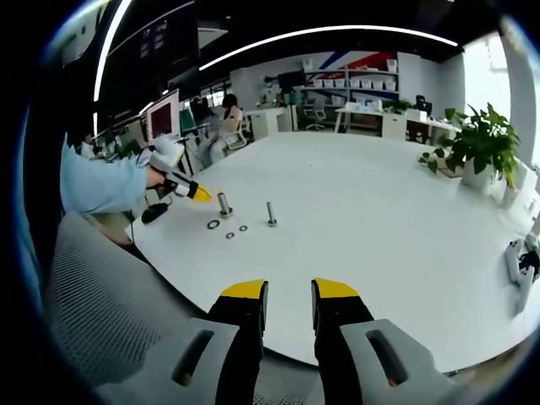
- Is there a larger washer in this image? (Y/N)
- Y
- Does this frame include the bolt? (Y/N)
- Y
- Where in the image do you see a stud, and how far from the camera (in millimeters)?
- x=224, y=205, 438 mm
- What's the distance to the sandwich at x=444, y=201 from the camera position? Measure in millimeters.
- I can't see the sandwich here.
